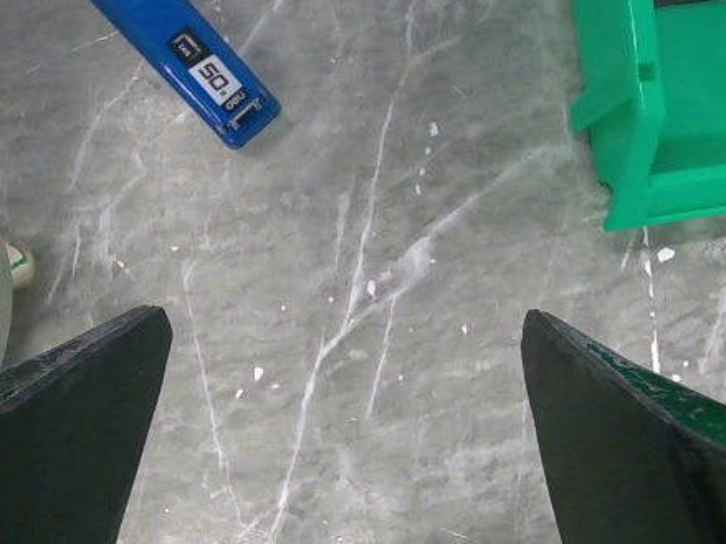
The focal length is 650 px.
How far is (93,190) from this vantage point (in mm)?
311

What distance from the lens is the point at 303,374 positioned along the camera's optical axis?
12.27 inches

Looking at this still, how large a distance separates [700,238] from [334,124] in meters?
0.188

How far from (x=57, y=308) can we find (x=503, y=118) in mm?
234

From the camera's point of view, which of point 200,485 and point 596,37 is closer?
point 596,37

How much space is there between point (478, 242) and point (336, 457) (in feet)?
0.404

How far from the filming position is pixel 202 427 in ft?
1.021

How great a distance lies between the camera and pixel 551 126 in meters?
0.314

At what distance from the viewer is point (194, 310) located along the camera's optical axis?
31.1 cm

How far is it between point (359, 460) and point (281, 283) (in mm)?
92

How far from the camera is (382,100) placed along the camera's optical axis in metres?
0.313

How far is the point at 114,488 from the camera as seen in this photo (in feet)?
0.408

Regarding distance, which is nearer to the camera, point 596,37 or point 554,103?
point 596,37

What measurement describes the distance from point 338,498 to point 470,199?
156mm

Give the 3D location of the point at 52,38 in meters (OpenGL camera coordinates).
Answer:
(-0.152, 0.114, -0.312)

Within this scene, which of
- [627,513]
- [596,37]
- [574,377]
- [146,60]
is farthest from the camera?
[146,60]

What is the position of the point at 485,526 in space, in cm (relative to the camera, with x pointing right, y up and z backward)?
(5.8, -12.1, -31.2)

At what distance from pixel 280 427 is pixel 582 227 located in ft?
0.574

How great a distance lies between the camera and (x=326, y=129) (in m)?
0.313

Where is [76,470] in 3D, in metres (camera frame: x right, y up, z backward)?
(-0.047, -0.033, -0.108)

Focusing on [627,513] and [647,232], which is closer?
[627,513]

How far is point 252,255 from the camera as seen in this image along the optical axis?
1.024 ft

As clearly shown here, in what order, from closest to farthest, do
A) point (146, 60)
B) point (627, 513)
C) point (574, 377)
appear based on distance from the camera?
point (627, 513) < point (574, 377) < point (146, 60)
